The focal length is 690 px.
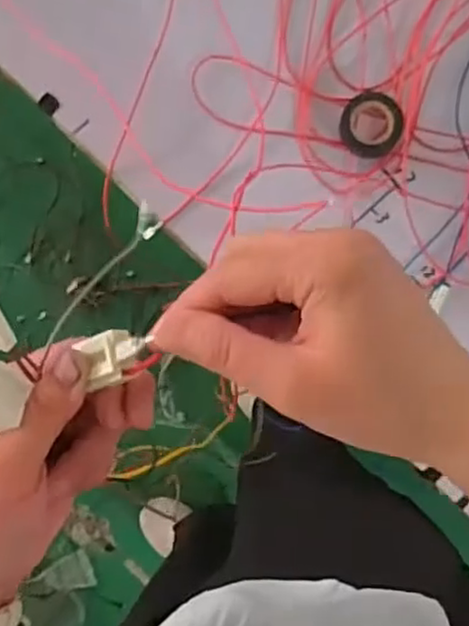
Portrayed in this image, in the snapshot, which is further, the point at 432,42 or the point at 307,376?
the point at 432,42

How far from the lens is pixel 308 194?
609 mm

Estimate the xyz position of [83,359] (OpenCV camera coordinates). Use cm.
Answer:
(-6.1, 1.9, 28.0)

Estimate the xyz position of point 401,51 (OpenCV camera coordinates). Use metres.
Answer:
(0.146, -0.228, 0.599)

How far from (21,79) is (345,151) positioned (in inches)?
11.41

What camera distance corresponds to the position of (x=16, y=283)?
132.6 centimetres

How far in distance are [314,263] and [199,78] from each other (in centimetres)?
40.4

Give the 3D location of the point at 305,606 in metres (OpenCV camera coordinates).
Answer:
(0.040, 0.165, 0.381)

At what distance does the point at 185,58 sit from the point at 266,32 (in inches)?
2.94

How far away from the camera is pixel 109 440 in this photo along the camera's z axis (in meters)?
0.322

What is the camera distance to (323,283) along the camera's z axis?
9.42 inches

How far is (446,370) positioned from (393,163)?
1.271 feet

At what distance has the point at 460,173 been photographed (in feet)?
1.988

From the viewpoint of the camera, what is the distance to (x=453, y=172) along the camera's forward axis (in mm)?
606

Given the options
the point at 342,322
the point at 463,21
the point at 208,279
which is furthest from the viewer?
the point at 463,21

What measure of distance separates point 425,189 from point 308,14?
7.29 inches

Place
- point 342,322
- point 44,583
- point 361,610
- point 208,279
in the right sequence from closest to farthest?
1. point 342,322
2. point 208,279
3. point 361,610
4. point 44,583

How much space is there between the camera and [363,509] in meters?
0.739

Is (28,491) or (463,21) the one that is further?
(463,21)

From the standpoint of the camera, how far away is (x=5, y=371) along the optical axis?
0.915 feet

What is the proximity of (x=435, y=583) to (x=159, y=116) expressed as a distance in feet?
1.727

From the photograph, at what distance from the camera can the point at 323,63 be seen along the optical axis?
606 mm

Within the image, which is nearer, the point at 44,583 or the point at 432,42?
the point at 432,42
